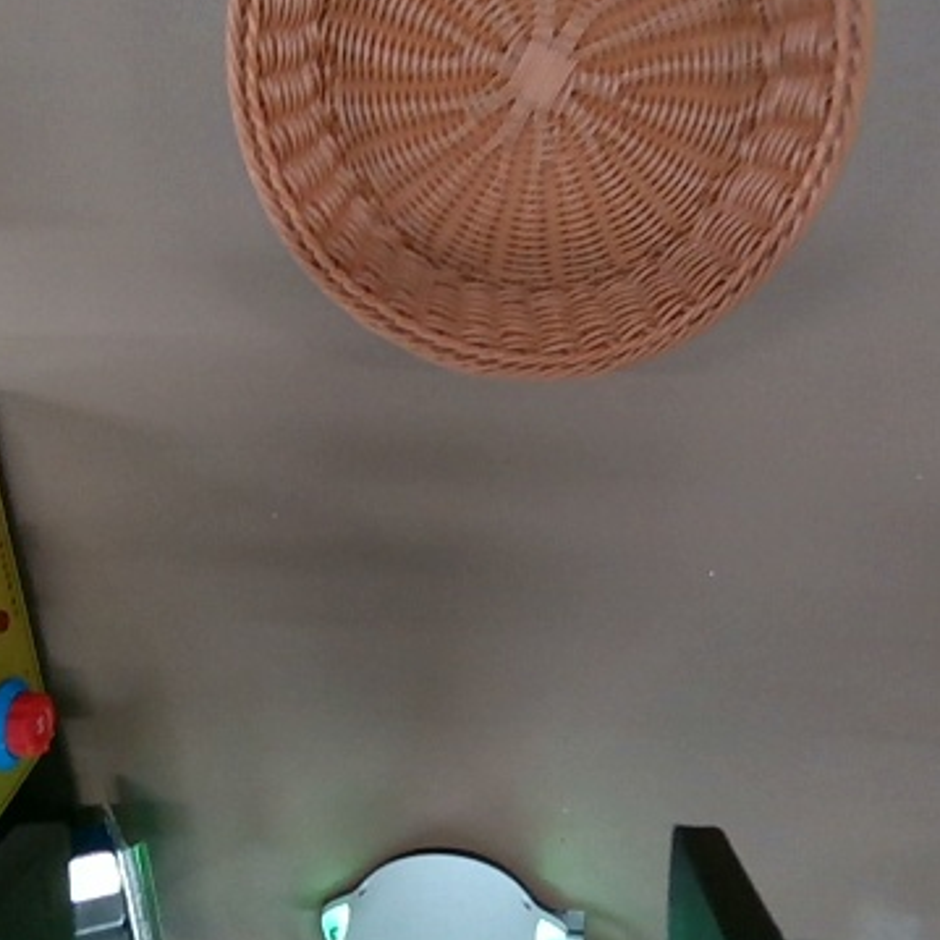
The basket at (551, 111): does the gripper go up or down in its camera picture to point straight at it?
up
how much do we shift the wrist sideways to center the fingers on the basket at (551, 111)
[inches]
2.5 right
